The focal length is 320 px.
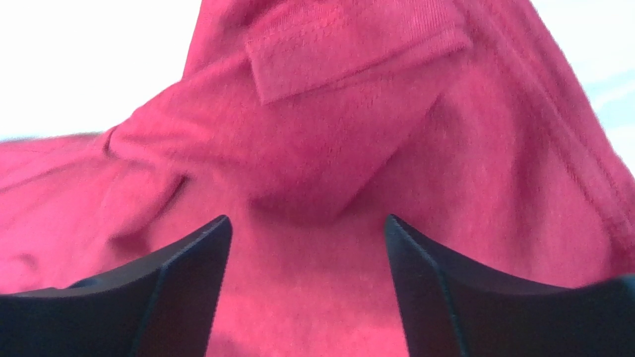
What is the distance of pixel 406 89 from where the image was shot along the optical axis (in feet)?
0.453

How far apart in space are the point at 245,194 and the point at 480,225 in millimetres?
116

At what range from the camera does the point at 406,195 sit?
0.503 ft

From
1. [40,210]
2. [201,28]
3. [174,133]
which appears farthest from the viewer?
[40,210]

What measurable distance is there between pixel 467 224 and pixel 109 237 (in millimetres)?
197

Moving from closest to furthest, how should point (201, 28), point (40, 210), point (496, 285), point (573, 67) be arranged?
point (496, 285) → point (573, 67) → point (201, 28) → point (40, 210)

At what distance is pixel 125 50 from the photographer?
159 millimetres

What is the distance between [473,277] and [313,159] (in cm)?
9.3

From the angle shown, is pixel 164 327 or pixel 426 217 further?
pixel 426 217

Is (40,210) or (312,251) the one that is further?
(40,210)

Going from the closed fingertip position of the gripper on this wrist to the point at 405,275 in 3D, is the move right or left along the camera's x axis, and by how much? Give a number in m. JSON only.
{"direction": "right", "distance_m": 0.036}

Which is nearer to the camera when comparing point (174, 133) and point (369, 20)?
point (369, 20)

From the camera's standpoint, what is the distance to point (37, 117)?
0.599 feet

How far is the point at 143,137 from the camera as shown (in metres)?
0.173

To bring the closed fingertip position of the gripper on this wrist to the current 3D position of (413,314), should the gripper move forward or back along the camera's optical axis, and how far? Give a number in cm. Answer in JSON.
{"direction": "back", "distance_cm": 4.3}

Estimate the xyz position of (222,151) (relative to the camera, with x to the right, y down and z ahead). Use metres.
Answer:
(-0.049, -0.014, 0.166)

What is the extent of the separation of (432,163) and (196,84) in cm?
11.9

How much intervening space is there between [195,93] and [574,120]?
0.543 feet

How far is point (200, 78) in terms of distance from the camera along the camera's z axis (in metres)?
0.157

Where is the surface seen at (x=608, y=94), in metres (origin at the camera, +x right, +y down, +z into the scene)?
(0.108, -0.032, 0.119)

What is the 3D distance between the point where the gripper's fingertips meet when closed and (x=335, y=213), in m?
0.022

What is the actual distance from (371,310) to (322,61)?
0.421ft

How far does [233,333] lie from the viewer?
0.643 feet

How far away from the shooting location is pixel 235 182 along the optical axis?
0.171m

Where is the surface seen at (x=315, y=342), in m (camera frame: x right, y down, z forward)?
(-0.001, 0.094, 0.186)

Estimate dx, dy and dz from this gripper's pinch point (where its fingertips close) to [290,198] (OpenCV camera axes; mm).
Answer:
(-9, -11, 17)

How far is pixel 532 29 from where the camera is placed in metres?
0.118
